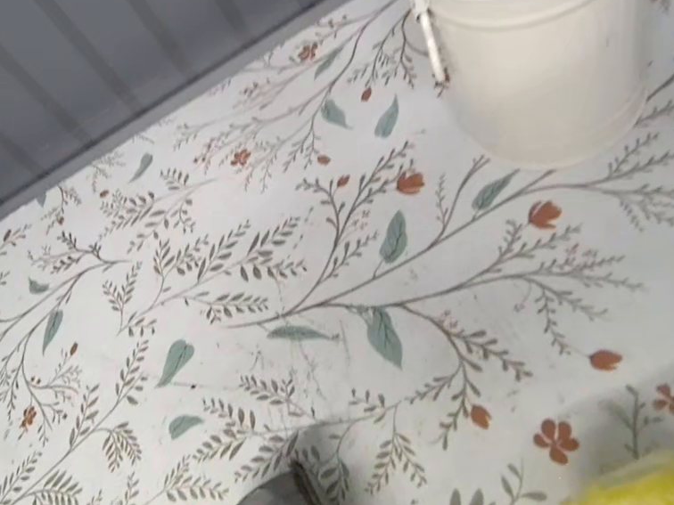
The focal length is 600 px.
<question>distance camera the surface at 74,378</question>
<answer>about 38.2 cm</answer>
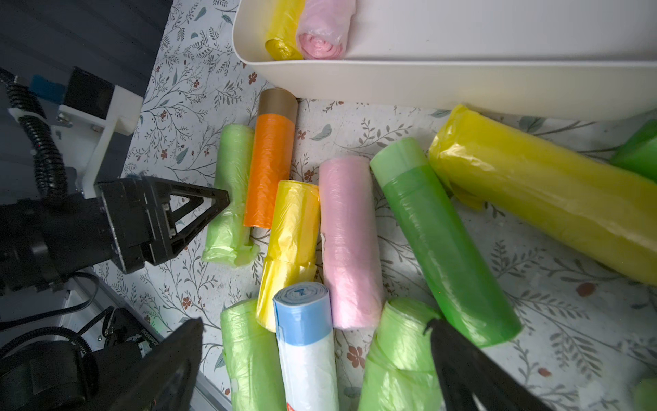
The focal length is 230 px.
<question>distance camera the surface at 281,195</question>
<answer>about 22.2 cm</answer>
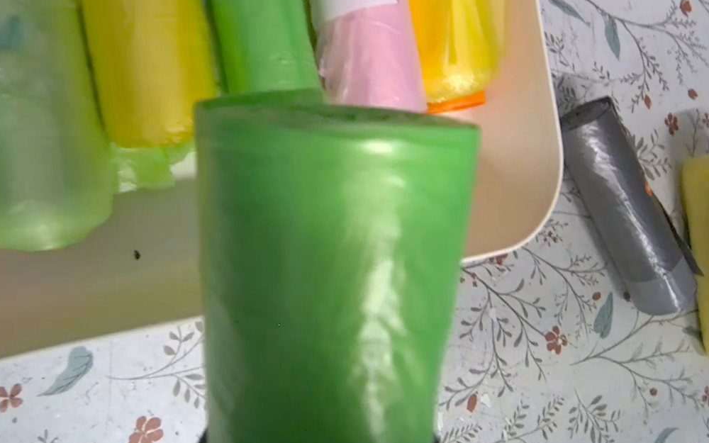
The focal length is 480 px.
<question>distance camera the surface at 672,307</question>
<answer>about 36.6 cm</answer>
